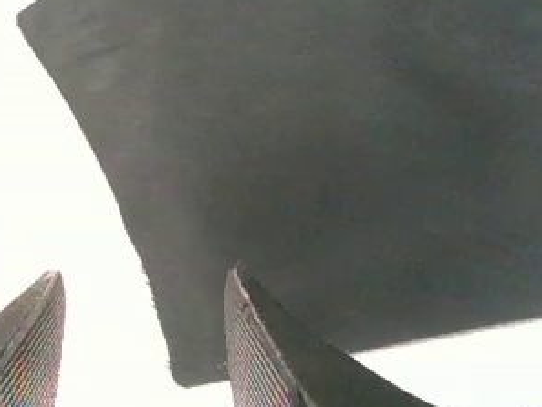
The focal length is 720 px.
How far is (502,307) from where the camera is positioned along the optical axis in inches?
6.73

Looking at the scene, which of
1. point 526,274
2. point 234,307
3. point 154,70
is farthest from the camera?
point 154,70

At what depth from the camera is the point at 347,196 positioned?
0.581 feet

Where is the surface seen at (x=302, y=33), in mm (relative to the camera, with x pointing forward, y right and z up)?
(172, 7, 40)

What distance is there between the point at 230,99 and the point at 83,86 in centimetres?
4.6

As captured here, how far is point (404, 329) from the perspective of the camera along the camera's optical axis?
0.181 meters

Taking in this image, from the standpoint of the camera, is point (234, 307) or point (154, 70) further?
point (154, 70)

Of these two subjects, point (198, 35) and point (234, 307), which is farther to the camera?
point (198, 35)

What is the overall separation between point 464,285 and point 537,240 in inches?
0.74

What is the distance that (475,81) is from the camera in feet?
0.528

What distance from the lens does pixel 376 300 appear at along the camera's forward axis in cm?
18.1

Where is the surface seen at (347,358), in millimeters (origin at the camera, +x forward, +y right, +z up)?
(101, 10, -21)

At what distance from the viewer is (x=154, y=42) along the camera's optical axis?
0.613ft

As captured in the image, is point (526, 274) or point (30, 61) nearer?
point (526, 274)

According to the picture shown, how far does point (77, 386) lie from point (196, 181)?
8.5 centimetres

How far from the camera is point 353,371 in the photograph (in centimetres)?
9.5

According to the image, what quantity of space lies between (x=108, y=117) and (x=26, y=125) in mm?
31

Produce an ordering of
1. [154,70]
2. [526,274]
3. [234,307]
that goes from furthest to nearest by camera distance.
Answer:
[154,70] → [526,274] → [234,307]

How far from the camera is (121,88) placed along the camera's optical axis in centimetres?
19.3

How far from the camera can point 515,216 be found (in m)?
0.165

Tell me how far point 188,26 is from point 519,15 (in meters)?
0.076

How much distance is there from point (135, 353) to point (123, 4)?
0.102 metres

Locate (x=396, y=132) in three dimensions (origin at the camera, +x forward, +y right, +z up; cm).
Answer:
(16.9, 2.8, 1.6)
